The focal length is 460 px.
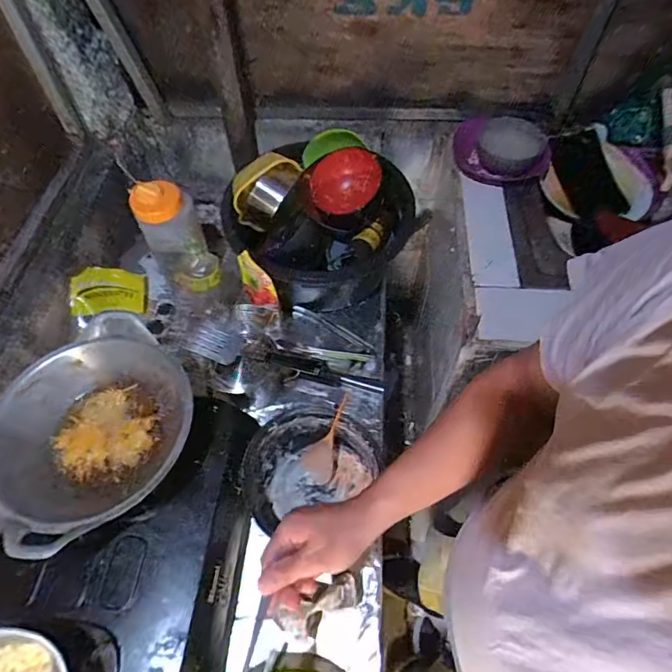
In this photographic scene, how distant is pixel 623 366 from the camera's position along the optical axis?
27.3cm

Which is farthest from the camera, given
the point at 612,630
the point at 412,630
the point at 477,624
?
the point at 412,630

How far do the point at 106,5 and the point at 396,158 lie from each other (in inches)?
30.43

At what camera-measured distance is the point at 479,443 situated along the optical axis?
46.1 cm

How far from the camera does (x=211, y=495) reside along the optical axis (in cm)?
78.0

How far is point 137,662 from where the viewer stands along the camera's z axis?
62.9 cm

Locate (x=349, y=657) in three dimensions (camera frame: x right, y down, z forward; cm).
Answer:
(2.2, 51.7, 73.5)

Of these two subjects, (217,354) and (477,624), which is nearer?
(477,624)

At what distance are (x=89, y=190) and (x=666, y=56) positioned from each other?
4.635 feet

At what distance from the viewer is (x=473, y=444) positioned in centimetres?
46.2

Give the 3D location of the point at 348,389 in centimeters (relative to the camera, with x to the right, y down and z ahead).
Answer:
(2.6, 11.6, 99.4)

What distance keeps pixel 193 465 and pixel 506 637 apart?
57.8 cm

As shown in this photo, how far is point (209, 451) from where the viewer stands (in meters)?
0.803

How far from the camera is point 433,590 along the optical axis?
1.155 metres

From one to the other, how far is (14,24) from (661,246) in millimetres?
1208

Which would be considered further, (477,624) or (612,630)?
(477,624)

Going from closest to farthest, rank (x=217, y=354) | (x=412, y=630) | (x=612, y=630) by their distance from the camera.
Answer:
1. (x=612, y=630)
2. (x=217, y=354)
3. (x=412, y=630)

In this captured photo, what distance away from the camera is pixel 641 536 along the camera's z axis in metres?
0.243

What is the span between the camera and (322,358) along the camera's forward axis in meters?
1.012

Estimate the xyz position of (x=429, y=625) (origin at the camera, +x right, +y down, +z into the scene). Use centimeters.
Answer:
(25.6, 79.3, 125.0)

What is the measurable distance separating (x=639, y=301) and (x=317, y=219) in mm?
810

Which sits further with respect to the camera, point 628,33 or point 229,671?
point 628,33

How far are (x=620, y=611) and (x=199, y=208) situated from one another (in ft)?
4.066
